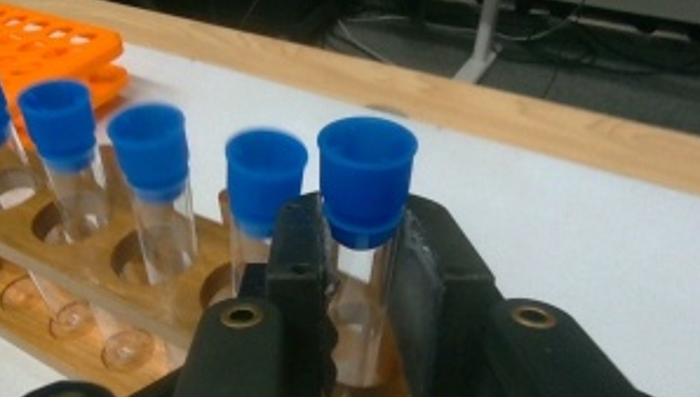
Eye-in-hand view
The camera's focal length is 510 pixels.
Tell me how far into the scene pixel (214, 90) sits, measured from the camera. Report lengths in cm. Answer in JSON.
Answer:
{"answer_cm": 36.2}
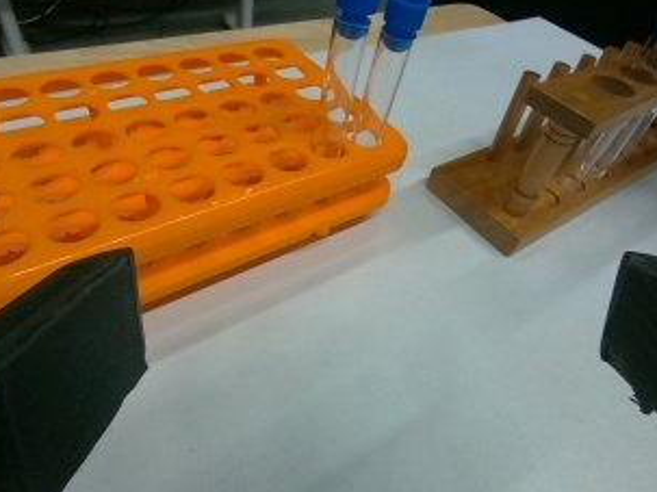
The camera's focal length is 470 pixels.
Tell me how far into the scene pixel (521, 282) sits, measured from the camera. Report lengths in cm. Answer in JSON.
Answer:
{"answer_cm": 24.9}
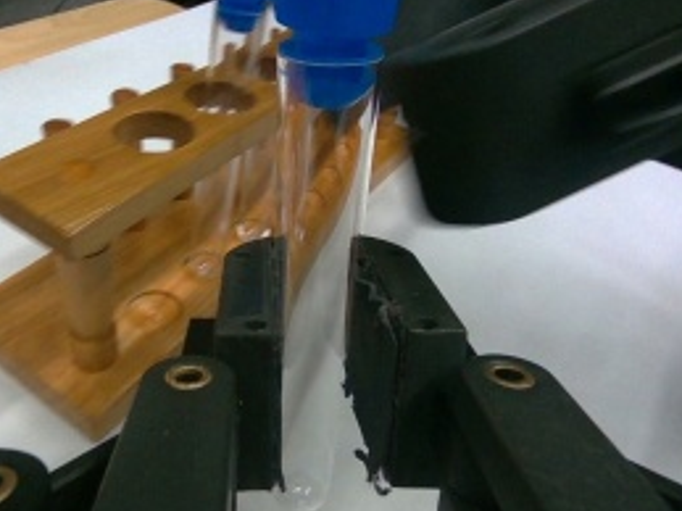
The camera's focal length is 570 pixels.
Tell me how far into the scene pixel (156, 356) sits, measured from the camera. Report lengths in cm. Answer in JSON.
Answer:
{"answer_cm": 18.3}
